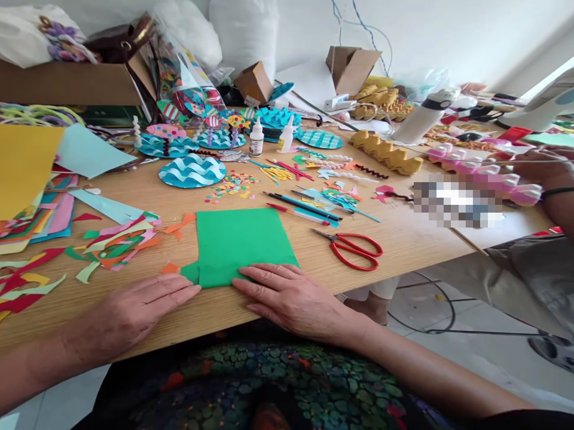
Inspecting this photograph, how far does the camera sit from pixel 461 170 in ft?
1.890

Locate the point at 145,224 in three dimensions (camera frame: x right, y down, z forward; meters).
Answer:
(-0.225, 0.021, 0.265)

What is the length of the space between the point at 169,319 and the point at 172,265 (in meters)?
0.081

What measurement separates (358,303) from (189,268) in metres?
0.909

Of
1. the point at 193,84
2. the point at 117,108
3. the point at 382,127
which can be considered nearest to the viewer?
the point at 117,108

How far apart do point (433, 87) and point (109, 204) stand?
143.0 cm

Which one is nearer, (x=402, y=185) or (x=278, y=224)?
(x=278, y=224)

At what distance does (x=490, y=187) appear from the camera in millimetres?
633

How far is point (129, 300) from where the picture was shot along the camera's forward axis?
0.154 meters

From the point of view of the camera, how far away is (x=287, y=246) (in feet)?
0.984

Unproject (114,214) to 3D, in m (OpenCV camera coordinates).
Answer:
(-0.288, -0.001, 0.271)

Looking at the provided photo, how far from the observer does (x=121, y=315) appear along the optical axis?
14.1 centimetres

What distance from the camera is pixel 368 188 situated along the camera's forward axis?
1.515 ft

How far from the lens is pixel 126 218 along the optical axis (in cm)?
27.0

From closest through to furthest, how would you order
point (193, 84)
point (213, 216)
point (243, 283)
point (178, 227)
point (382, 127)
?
point (243, 283)
point (178, 227)
point (213, 216)
point (193, 84)
point (382, 127)

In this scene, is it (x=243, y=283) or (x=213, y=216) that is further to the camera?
(x=213, y=216)

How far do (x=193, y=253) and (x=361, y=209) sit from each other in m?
0.331

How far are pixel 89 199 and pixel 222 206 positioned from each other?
0.768ft

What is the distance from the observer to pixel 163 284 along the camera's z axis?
0.181 m

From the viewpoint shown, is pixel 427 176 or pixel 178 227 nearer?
pixel 178 227

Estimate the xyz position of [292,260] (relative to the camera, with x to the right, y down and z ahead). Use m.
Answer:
(0.007, 0.091, 0.285)

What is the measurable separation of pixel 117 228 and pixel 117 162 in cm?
21.5

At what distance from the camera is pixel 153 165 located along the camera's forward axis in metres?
0.375
